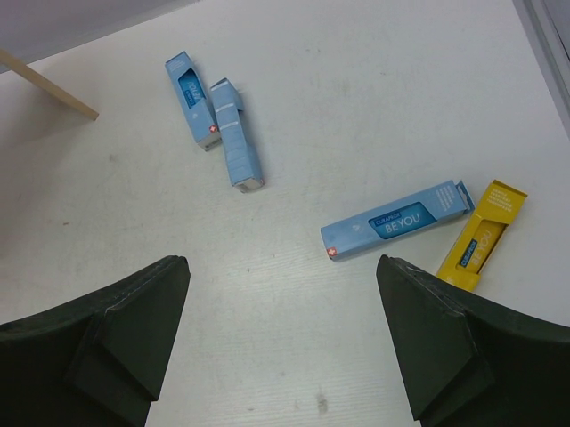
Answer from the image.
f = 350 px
gap between jaw tips and the yellow toothpaste carton seen at (501, 202)? A rough figure will do. Tell me briefly. I estimate 32 cm.
does the tool need to go right to center on the light blue carton seen at (242, 160)
Return a boolean. false
How far must you still advance to be level with the light blue carton seen at (242, 160)? A rough figure will do. Tell me briefly. Approximately 26 cm.
